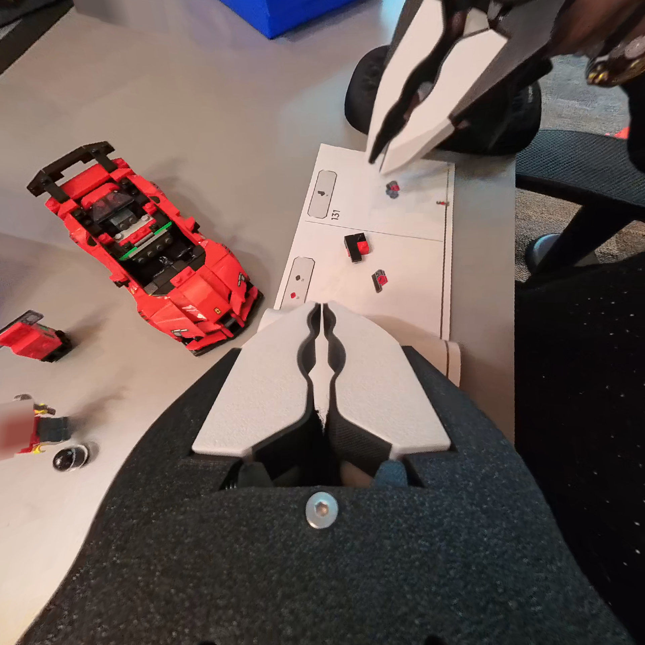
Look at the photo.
**Question:** Judging by depth only, is the point at (195, 440) nearer to the viewer than the point at (611, 538)?
**Answer:** yes

**Question:** How far does the point at (435, 487) lie from the point of view of this shot? No need to be exact. Don't use digits.
**Answer:** two inches

**Question:** Depth check: which is nearer the camera, the point at (277, 162) or the point at (501, 416)?
**Answer:** the point at (501, 416)

**Question:** What's the depth of the point at (561, 475) in this frame? No need to be exact. Don't use digits.
**Answer:** six inches

**Question:** Any idea how far the point at (195, 440) is from the point at (277, 162)? No need to be exact. Don't use digits.
**Answer:** ten inches

